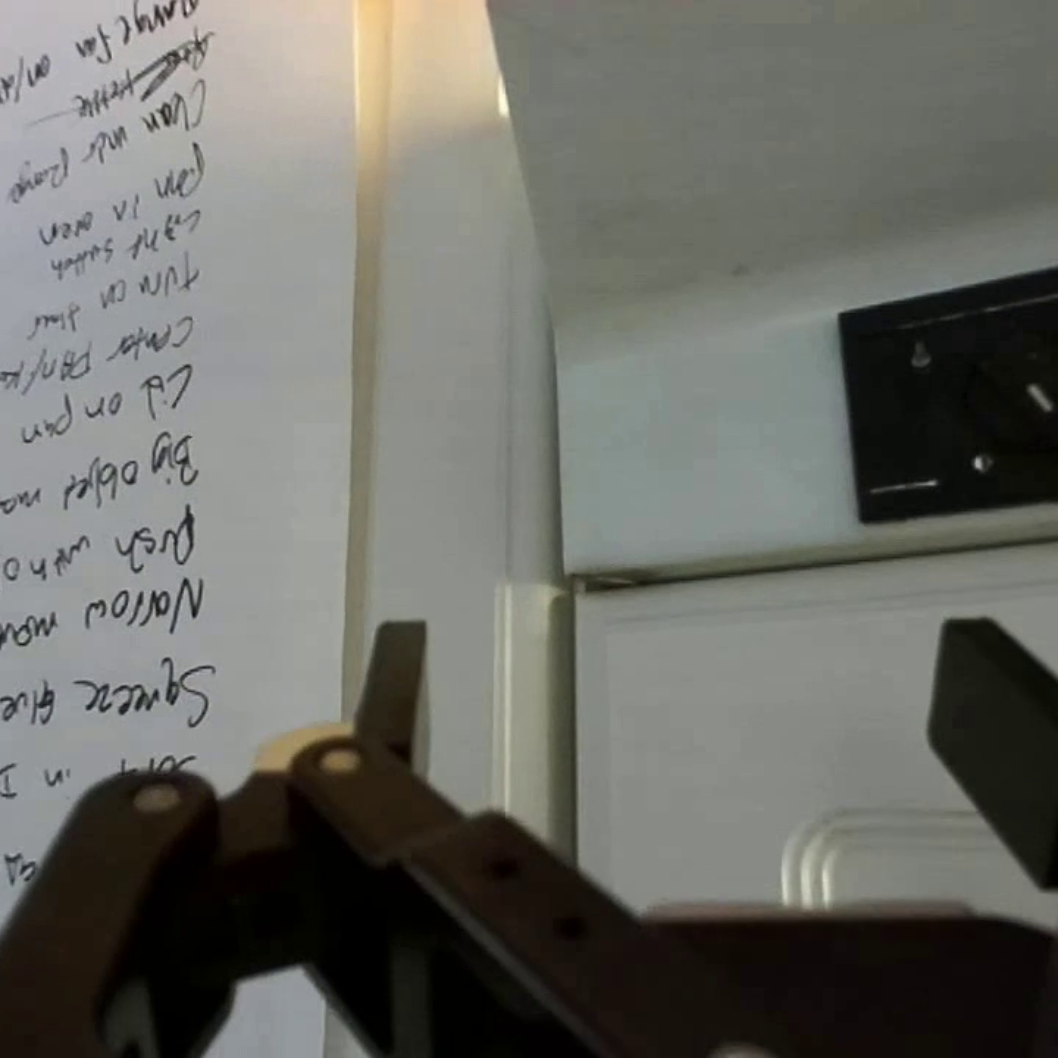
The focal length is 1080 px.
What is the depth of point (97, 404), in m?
0.412
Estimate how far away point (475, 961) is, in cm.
8.6
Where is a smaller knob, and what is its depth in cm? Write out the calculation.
Location: (1033, 379)
Edges: (1014, 448), (1050, 341)
Span in pixels = √((1050 - 1014)² + (448 - 341)²) = 113 px
True span ≈ 2.4 cm
Distance = focal length × true span / span in pixels = 1080 × 2.4 / 113 = 22.9 cm
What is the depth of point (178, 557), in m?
0.376
